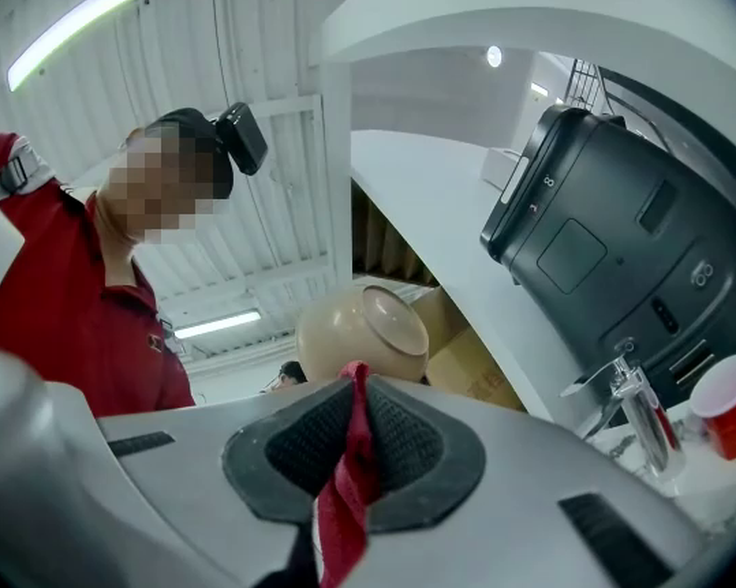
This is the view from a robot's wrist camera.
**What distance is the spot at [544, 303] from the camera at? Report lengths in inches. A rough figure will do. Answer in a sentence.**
The spot at [544, 303] appears at a camera distance of 19 inches.

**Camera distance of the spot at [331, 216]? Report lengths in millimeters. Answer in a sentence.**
The spot at [331, 216] appears at a camera distance of 1881 millimeters.

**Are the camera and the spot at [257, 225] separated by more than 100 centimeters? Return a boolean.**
true

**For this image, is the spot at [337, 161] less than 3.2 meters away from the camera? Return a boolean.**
true

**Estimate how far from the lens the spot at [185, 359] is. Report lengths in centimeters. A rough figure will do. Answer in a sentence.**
The depth of the spot at [185, 359] is 269 centimeters.

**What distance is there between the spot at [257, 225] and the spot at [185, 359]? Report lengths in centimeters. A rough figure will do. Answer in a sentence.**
The estimated distance from the spot at [185, 359] to the spot at [257, 225] is 276 centimeters.

